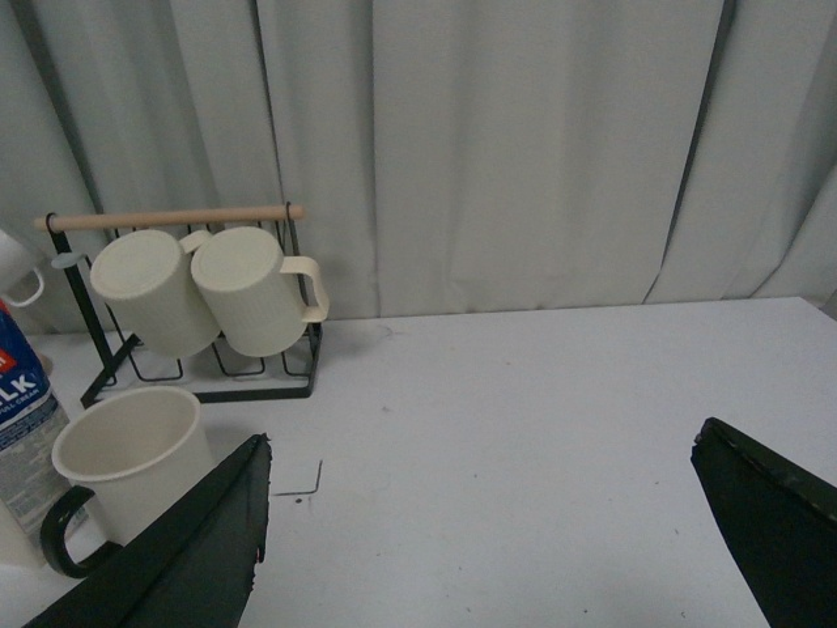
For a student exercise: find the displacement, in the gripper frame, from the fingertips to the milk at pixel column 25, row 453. left: 0.263 m, then down: 0.172 m, then forward: 0.169 m
